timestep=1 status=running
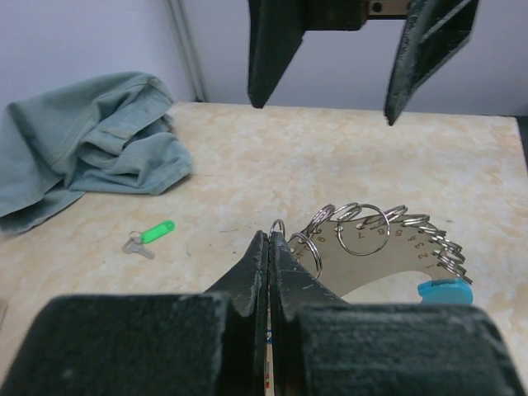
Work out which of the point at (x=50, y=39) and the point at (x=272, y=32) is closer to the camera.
I'd say the point at (x=272, y=32).
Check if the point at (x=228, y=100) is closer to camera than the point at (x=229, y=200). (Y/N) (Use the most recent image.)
N
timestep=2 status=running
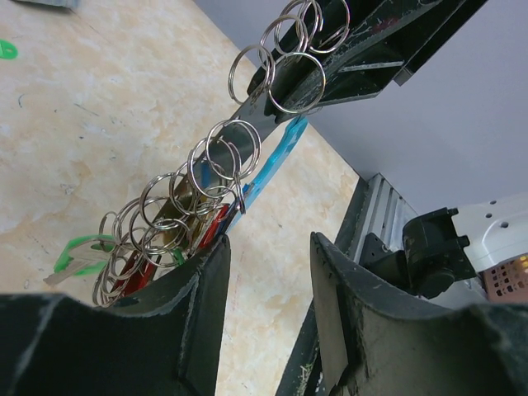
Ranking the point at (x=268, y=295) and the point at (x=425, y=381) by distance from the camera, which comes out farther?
The point at (x=268, y=295) is further.
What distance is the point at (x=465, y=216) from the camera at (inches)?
Looks like 14.7 inches.
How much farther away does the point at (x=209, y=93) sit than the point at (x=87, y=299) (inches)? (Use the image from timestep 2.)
Depth difference is 9.4 inches.
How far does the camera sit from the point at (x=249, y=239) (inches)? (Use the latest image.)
Maybe 15.1 inches.
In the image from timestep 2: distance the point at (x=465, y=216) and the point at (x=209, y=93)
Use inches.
Estimated: 15.1 inches.
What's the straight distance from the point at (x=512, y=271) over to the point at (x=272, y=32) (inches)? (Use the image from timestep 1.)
Best guess: 12.2 inches.
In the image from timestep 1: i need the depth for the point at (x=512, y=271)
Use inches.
The point at (x=512, y=271) sits about 12.0 inches away.
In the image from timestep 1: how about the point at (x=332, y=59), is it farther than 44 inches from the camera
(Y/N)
N
